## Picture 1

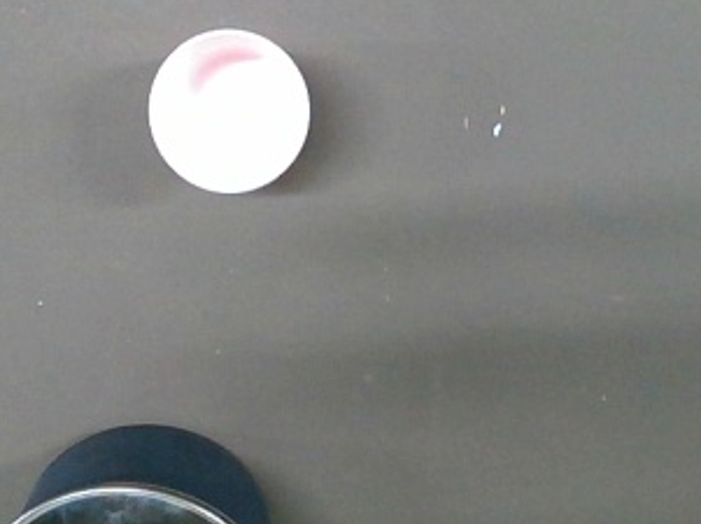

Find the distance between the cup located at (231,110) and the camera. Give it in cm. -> That's 45.3 centimetres.
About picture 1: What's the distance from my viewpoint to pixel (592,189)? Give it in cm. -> The depth is 53.6 centimetres.
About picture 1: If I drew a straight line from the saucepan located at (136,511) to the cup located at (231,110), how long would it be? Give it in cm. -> Close to 23.2 centimetres.
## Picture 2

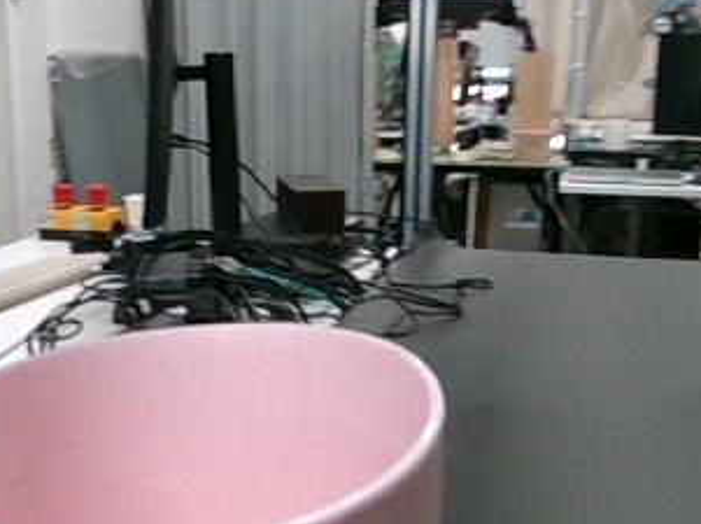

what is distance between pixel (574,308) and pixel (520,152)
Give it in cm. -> They're about 187.9 centimetres apart.
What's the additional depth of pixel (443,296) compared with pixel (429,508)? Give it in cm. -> Pixel (443,296) is 112.8 centimetres farther back.
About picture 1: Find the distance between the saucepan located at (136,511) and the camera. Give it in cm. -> Looks like 50.3 centimetres.
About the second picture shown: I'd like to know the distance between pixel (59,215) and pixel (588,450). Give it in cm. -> Estimated: 123.0 centimetres.
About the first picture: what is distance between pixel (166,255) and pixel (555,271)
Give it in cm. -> ~23.1 centimetres
